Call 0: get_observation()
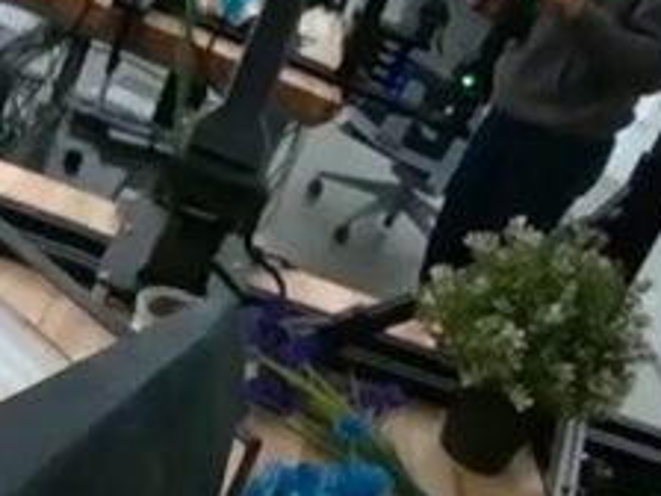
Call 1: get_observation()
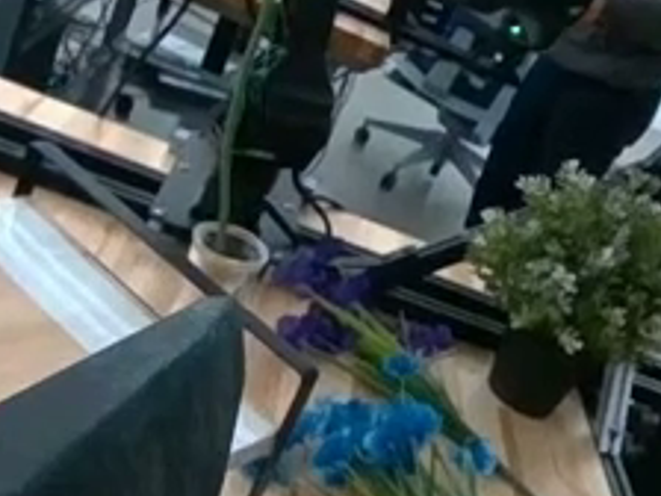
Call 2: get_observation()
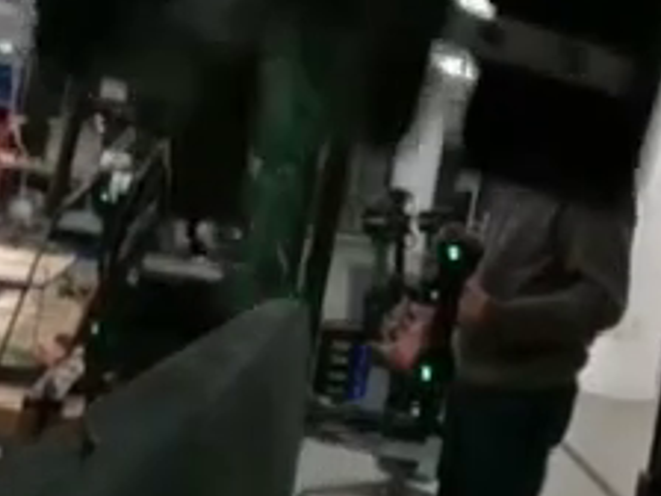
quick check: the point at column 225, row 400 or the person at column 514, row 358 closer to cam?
The point at column 225, row 400 is the nearer one.

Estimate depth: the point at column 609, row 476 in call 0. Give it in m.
The depth is 0.932 m.

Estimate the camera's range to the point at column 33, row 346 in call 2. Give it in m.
The point at column 33, row 346 in call 2 sits about 1.978 m away.

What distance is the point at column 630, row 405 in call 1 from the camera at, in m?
0.917 m from the camera.

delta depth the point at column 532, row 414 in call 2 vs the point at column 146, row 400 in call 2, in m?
Looks like 1.858 m.

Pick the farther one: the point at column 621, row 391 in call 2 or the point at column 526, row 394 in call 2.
I think the point at column 621, row 391 in call 2.

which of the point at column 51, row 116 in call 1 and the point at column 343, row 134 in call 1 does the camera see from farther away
The point at column 343, row 134 in call 1 is the farther one.

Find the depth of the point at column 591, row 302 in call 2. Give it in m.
1.842 m from the camera.

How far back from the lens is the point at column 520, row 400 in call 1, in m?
I'd say 0.824 m.

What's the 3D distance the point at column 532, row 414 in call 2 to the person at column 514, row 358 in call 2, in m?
My estimate is 0.132 m.

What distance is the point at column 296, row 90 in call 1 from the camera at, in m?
About 0.775 m.

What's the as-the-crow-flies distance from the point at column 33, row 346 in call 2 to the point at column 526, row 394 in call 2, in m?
Estimated: 0.974 m.

